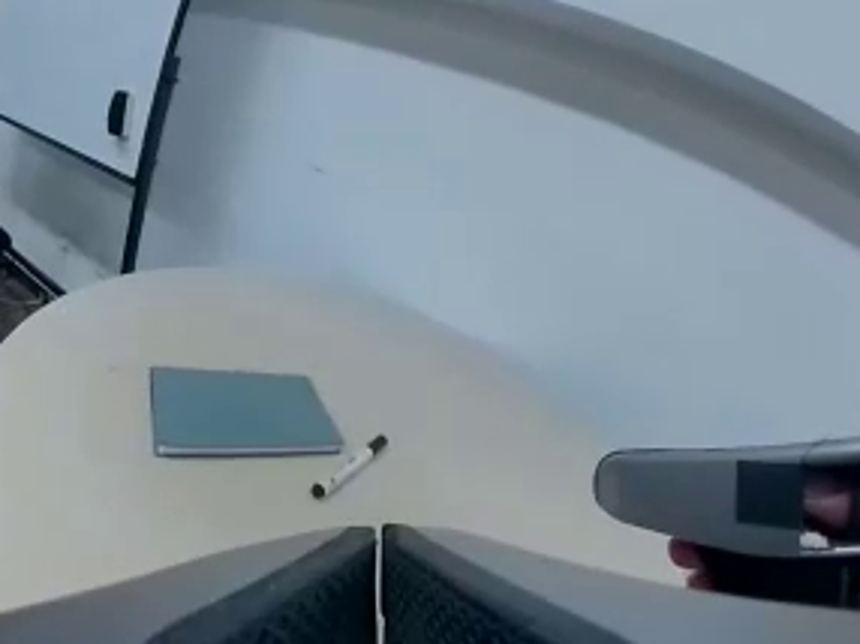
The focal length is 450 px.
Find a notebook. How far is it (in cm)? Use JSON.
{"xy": [202, 410], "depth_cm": 52.9}
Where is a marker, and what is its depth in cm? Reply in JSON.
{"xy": [356, 464], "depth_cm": 52.9}
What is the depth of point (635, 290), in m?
0.981
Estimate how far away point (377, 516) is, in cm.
48.0
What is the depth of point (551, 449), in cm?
73.6
